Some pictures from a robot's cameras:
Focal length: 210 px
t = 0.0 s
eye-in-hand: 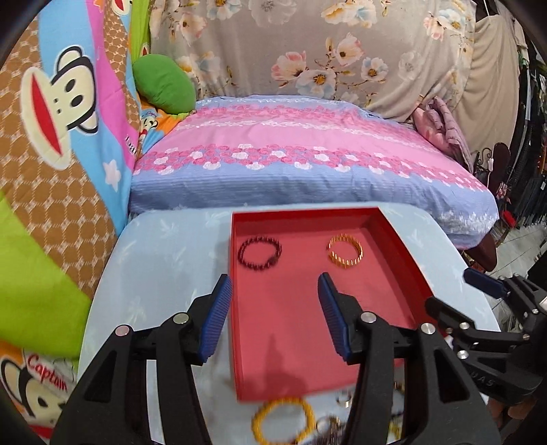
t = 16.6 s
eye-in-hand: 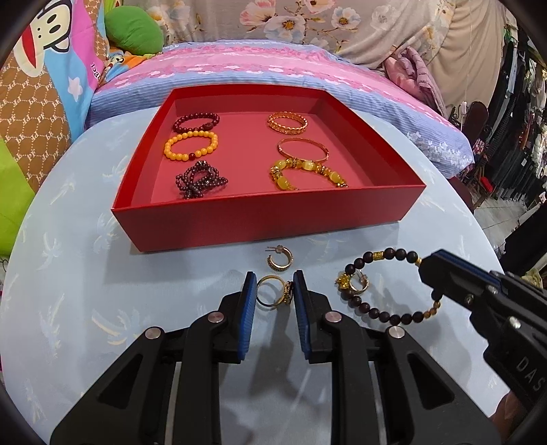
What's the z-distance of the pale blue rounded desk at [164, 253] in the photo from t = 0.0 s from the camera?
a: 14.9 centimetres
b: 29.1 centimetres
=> b
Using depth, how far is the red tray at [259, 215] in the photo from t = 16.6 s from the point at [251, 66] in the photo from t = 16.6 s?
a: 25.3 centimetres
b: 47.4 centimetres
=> b
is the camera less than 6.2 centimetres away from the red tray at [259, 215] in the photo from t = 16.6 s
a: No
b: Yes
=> a
